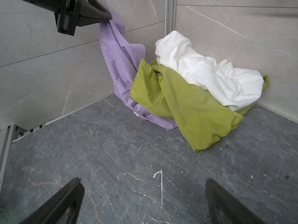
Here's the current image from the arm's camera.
- From the wrist camera view, is the olive-green cloth at (185,104) on the gripper's left side?
- No
- How far away is the lavender cloth at (119,64) from the hand's fingertips?
- About 28.5 cm
- what depth is the white cloth at (204,74) at
- About 34.6 cm
- After a 10 cm push forward along its pointing axis, is the end effector still shy of the olive-green cloth at (185,104)?
- Yes
- Is the white cloth at (204,74) on the left or right of the gripper as seen in the photo?
- Right
